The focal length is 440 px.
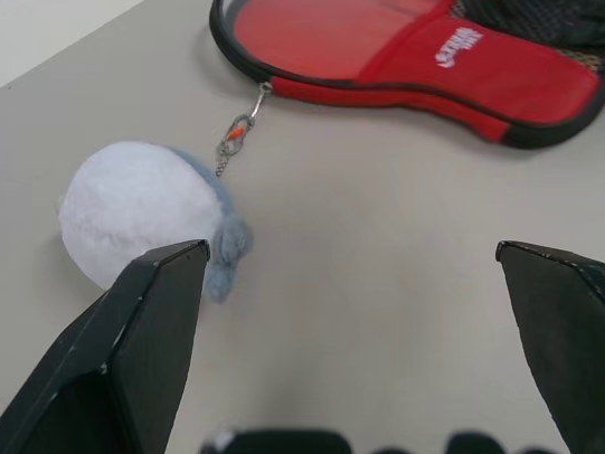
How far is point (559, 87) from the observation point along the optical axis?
0.233 m

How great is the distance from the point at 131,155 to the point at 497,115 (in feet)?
0.592

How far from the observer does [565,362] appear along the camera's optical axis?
7.5cm

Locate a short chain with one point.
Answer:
(240,134)

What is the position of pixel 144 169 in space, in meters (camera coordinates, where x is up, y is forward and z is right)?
(0.023, 0.176, -0.062)

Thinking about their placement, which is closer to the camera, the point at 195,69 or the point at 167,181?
the point at 167,181

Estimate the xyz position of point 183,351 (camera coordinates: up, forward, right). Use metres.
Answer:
(-0.024, 0.088, -0.023)

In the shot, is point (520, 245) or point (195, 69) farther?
point (195, 69)

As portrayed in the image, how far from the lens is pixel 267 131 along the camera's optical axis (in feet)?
0.847

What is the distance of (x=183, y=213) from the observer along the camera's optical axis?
0.569ft

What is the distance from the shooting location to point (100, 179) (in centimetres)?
17.5

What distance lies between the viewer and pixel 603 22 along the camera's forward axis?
0.822 feet

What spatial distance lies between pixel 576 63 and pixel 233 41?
208 mm

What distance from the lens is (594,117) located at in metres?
0.226

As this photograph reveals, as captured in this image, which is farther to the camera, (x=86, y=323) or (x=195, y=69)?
(x=195, y=69)

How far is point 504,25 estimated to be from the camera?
279mm

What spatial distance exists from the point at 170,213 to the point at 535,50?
22.6 centimetres
